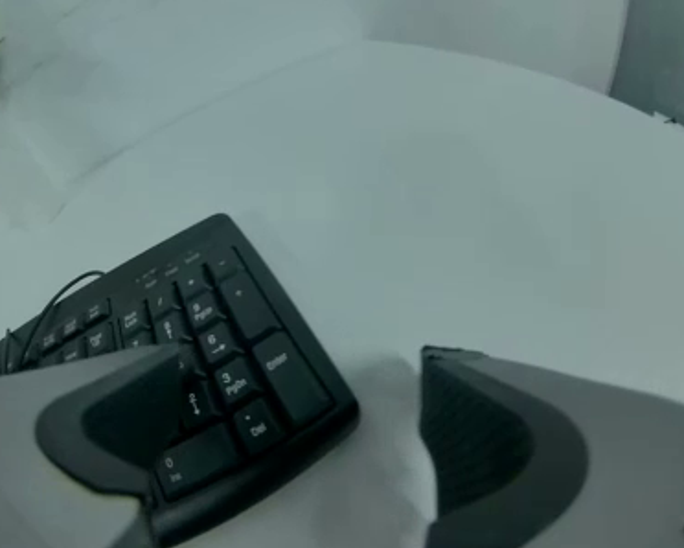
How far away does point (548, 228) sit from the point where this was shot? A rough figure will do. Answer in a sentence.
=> By my estimate, point (548, 228) is 151 millimetres from the camera.
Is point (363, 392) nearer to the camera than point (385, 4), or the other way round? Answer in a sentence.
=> Between point (385, 4) and point (363, 392), the one that comes first in depth is point (363, 392).
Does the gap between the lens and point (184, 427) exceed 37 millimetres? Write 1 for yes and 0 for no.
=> 1
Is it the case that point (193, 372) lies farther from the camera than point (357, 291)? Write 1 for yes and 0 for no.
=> 0
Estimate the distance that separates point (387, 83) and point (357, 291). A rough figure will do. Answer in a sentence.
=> In the real scene, point (387, 83) and point (357, 291) are separated by 280 millimetres, point to point.
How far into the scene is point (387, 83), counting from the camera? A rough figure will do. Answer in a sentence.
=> The camera depth at point (387, 83) is 288 millimetres.
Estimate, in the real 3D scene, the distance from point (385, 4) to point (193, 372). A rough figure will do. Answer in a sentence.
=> The actual distance between point (385, 4) and point (193, 372) is close to 664 millimetres.
